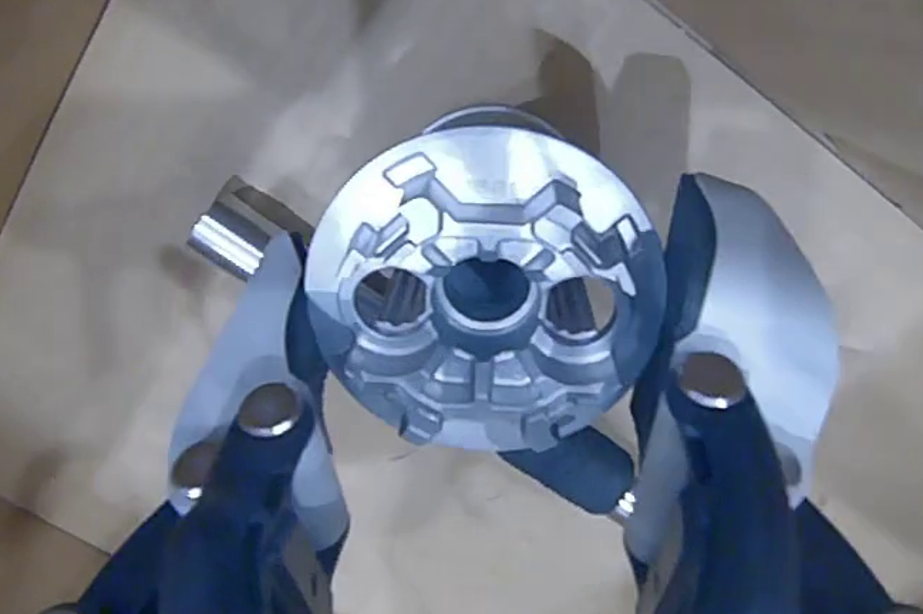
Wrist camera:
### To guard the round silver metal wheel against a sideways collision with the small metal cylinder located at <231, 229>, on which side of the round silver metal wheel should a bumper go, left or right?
Left.

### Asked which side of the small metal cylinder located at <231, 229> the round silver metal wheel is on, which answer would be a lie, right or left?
Left.

